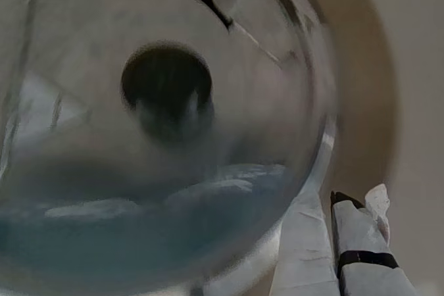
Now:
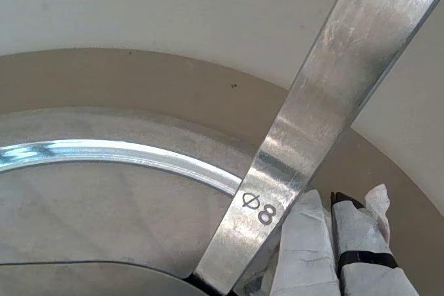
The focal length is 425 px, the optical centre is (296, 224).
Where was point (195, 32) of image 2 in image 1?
out of view
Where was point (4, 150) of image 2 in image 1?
out of view
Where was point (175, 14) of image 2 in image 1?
out of view
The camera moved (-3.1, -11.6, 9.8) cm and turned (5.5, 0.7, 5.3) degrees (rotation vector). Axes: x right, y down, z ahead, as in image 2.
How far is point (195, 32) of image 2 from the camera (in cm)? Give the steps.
In image 1: out of view, so can't triangulate
Depth ≈ 17.2 cm
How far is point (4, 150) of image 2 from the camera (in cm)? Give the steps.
In image 1: out of view, so can't triangulate
Depth ≈ 14.7 cm
